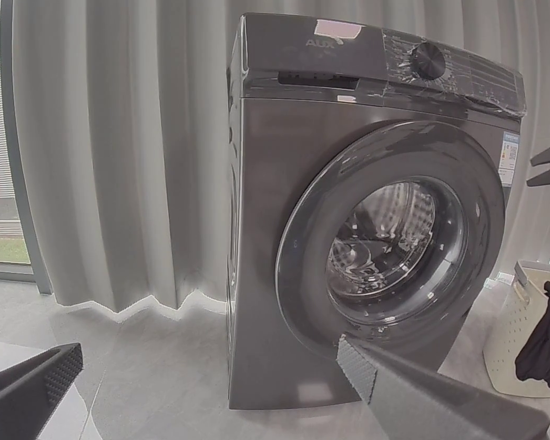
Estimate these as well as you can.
1. Does the gap between the lens and the spot at (204, 39) exceed 33 cm?
yes
2. is the spot at (129, 439) nearer to camera compared to the spot at (373, 48)
no
3. Camera-wise, the spot at (270, 109) or the spot at (451, 200), which is closer? Tell me briefly.
the spot at (270, 109)
